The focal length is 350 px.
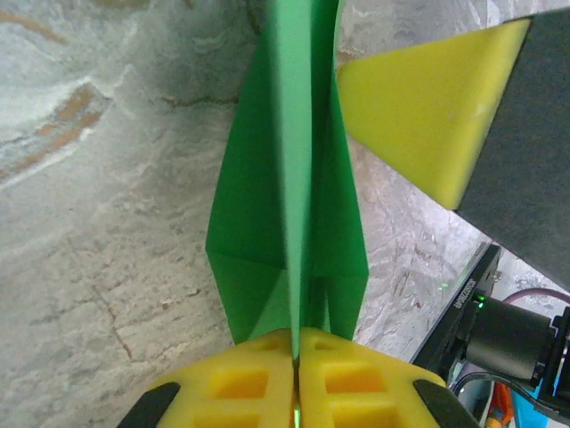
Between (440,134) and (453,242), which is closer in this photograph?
(440,134)

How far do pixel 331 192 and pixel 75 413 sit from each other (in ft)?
0.24

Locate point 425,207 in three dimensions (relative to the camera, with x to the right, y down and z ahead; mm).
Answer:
(74, -4, 191)

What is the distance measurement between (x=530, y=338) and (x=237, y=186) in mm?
299

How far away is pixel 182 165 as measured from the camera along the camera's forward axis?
7.4 centimetres

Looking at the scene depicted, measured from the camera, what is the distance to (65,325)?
64 millimetres

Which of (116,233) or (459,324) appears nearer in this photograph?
(116,233)

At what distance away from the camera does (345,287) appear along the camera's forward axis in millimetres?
98

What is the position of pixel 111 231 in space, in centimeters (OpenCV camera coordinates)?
(-3.4, 0.3, 6.6)

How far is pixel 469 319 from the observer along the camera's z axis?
29.4 cm

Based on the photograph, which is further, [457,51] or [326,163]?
[326,163]

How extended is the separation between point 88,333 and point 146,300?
0.01m

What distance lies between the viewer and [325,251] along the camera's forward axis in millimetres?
97

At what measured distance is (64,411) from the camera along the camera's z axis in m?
0.07

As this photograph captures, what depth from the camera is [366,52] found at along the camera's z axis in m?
0.11

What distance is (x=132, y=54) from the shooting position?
0.201 feet

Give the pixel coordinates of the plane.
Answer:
(285,205)

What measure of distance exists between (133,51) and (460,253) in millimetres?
281
